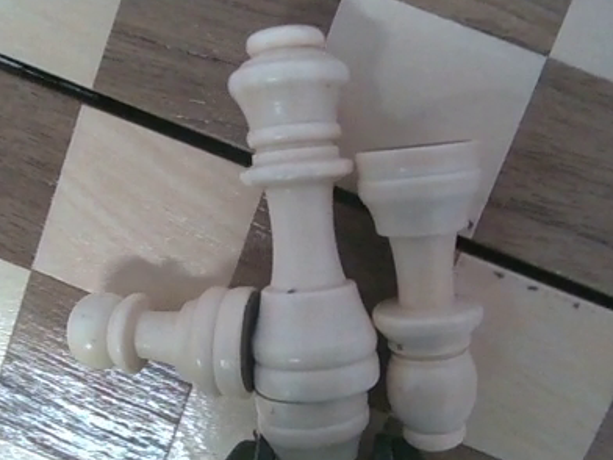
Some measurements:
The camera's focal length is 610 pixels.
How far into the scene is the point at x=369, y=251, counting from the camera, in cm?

9.2

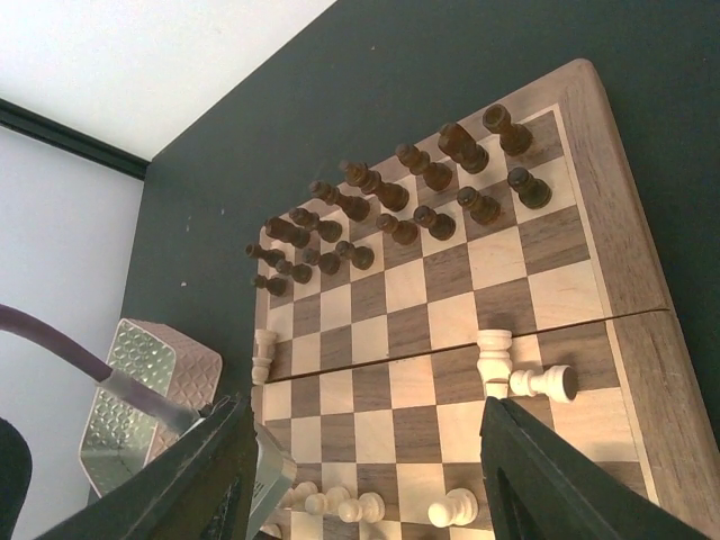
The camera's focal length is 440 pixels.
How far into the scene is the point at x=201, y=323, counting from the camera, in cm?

48.9

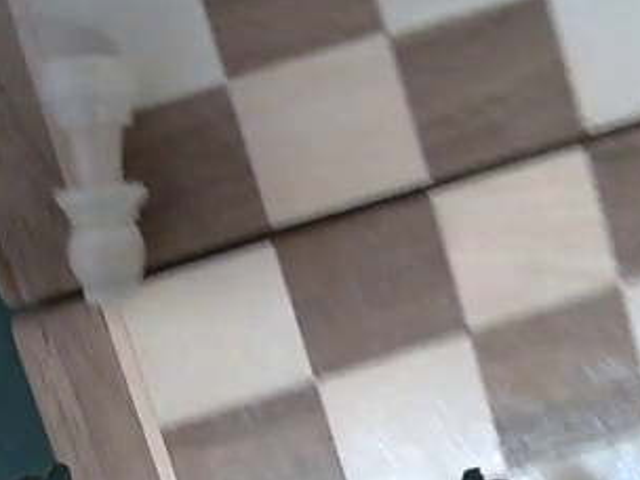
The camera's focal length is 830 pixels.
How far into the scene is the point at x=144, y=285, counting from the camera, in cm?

15.2

